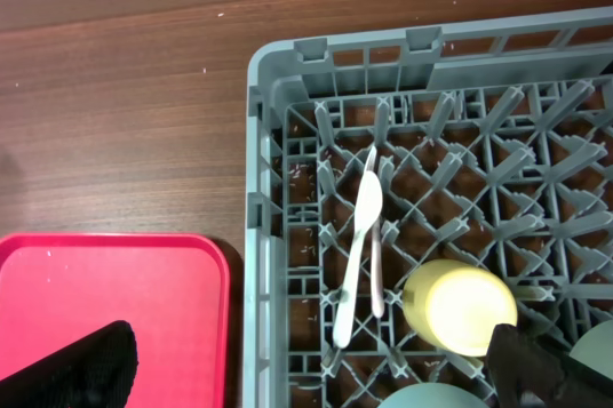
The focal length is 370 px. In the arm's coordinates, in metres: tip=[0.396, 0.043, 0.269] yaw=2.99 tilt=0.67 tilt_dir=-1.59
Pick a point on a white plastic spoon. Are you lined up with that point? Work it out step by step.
White plastic spoon: at (367, 210)
Going straight down, the gripper lands at: (343, 308)
Offset right in the picture ~ 0.024 m
Offset up in the picture ~ 0.084 m
Picture right, in the arm's axes = (cos(yaw), sin(yaw)) = (cos(2.99), sin(2.99)) = (-0.989, 0.151)
Picture up, in the arm's axes = (-sin(yaw), cos(yaw)) = (-0.151, -0.989)
Move = offset right * picture right + offset up * picture up = 0.024 * (-0.989, 0.151) + 0.084 * (-0.151, -0.989) = (-0.036, -0.079) m
Goal = tip + move = (0.396, 0.043) + (-0.036, -0.079) = (0.360, -0.036) m
Distance to move = sqrt((-0.036)**2 + (-0.079)**2) = 0.087 m
Lined up (within 0.02 m)? 0.087 >= 0.02, so no
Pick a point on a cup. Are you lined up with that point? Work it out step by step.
Cup: at (459, 302)
Going straight down, the gripper lands at: (343, 308)
Offset right in the picture ~ 0.078 m
Offset up in the picture ~ 0.007 m
Picture right, in the arm's axes = (cos(yaw), sin(yaw)) = (cos(2.99), sin(2.99)) = (-0.989, 0.151)
Picture up, in the arm's axes = (-sin(yaw), cos(yaw)) = (-0.151, -0.989)
Move = offset right * picture right + offset up * picture up = 0.078 * (-0.989, 0.151) + 0.007 * (-0.151, -0.989) = (-0.078, 0.005) m
Goal = tip + move = (0.396, 0.043) + (-0.078, 0.005) = (0.318, 0.048) m
Distance to move = sqrt((-0.078)**2 + 0.005**2) = 0.078 m
Lined up (within 0.02 m)? 0.078 >= 0.02, so no
